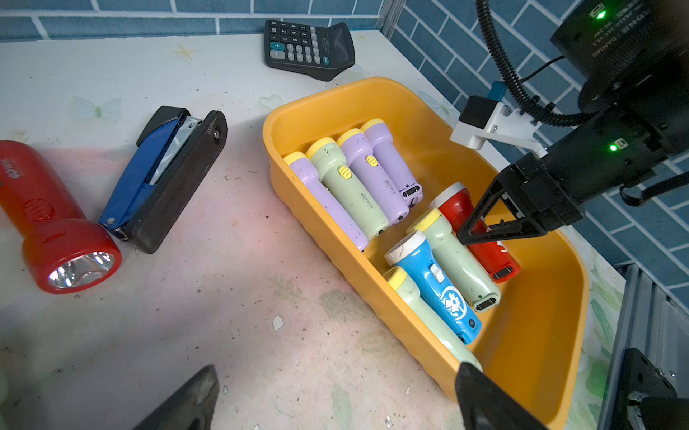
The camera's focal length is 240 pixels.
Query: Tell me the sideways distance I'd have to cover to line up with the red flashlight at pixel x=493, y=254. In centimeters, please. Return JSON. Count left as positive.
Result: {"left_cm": -18.7}
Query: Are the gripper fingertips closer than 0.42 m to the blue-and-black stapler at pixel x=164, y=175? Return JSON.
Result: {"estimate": true}
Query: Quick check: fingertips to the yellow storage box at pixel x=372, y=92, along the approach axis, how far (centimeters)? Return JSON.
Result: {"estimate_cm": 30.7}
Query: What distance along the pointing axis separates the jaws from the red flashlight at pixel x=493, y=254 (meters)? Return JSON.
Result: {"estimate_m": 0.181}
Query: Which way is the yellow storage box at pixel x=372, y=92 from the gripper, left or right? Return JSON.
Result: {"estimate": "right"}
